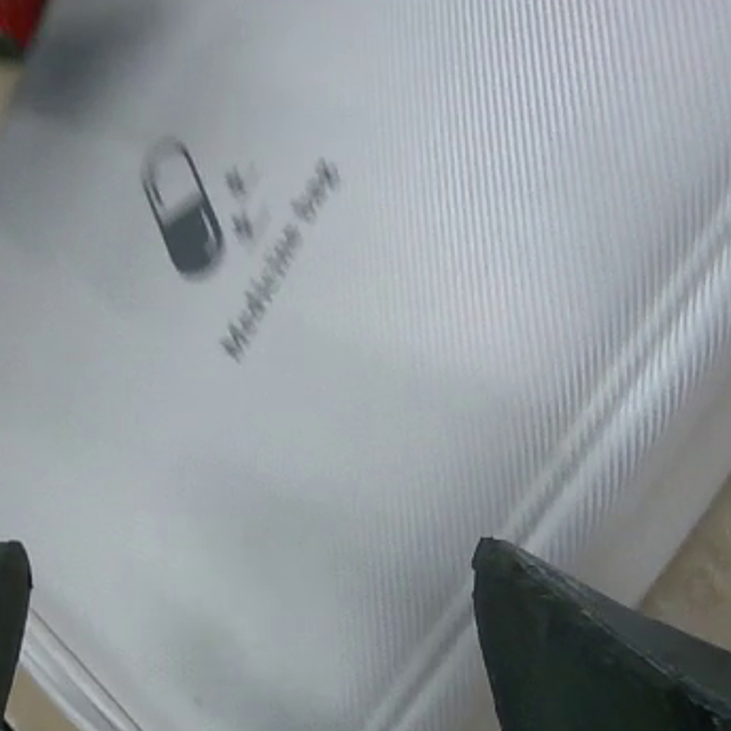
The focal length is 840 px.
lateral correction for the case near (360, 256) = right
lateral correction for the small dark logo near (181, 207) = left
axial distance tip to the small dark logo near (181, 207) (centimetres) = 12
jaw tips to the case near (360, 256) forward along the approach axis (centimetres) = 8
